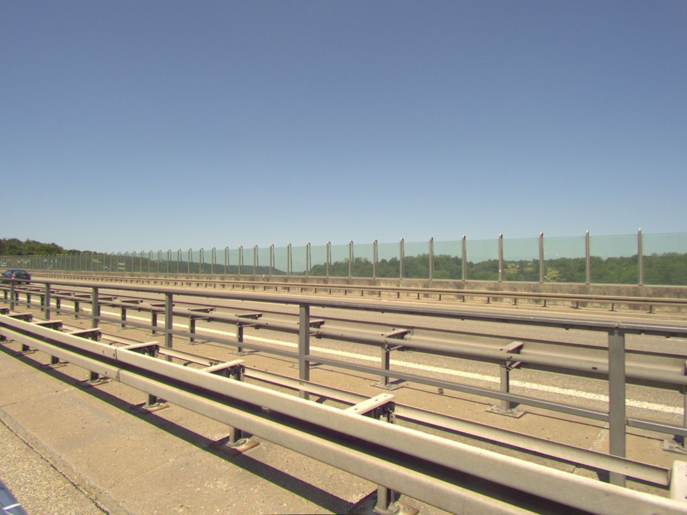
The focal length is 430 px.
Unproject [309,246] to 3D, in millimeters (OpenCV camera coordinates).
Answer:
(-2558, -836, 32138)

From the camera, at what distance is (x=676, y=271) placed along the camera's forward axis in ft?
62.4

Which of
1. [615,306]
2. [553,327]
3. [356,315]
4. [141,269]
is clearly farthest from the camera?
[141,269]

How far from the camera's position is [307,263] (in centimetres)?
3195

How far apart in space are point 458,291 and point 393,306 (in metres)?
4.66

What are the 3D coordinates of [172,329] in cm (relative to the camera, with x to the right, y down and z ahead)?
(-430, 177, 1050)

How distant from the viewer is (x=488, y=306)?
22.2m

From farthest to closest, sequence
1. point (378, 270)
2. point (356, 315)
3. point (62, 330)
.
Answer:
1. point (378, 270)
2. point (356, 315)
3. point (62, 330)

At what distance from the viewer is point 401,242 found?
1063 inches

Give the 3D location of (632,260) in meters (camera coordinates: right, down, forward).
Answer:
(12.83, 0.14, 19.94)

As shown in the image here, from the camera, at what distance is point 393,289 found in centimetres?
2721

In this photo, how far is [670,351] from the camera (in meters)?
9.04

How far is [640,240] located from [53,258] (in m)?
75.8

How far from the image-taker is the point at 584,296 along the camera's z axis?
65.0 feet

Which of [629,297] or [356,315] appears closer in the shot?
[356,315]

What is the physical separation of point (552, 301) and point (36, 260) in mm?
80678

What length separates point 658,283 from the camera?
63.5 ft

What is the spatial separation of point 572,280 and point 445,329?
41.1 feet

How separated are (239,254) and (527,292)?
2341 cm

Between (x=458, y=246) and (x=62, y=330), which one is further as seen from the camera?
(x=458, y=246)

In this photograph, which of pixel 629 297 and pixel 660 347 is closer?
pixel 660 347

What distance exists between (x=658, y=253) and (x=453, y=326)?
12.4 meters

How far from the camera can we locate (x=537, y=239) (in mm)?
22245
